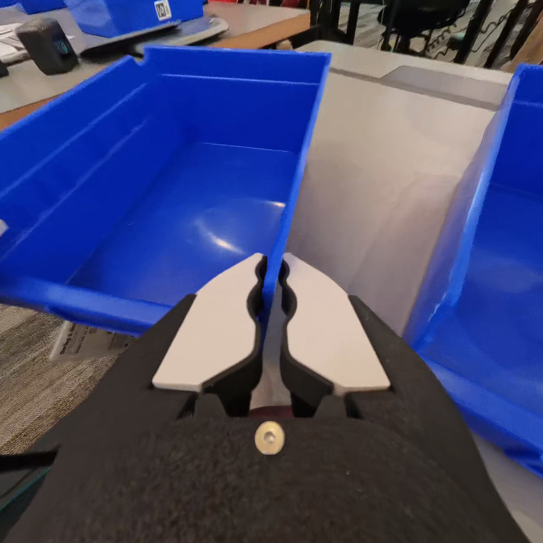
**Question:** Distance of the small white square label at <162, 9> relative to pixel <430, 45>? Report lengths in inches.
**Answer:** ~114.9 inches

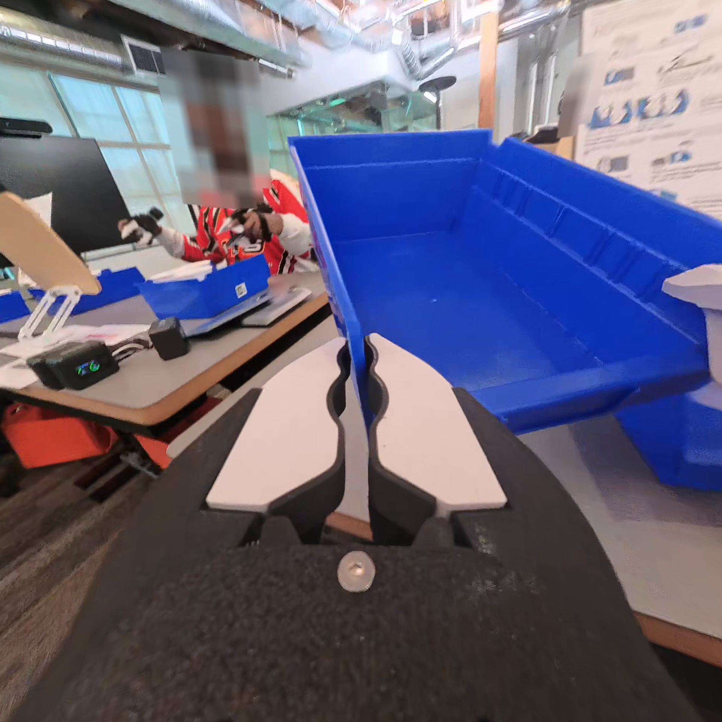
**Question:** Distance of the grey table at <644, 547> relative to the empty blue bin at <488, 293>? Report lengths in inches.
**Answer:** ~9.2 inches

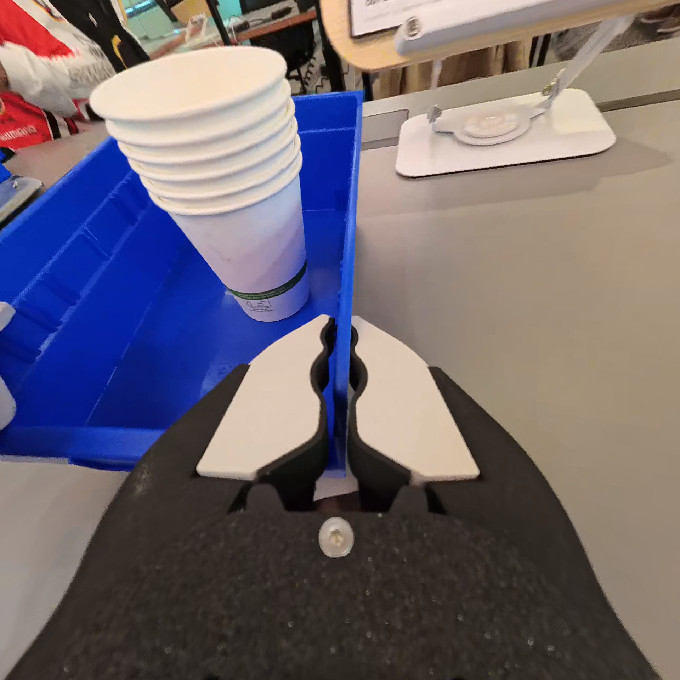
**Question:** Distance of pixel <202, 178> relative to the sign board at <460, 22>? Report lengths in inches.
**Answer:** ~9.4 inches

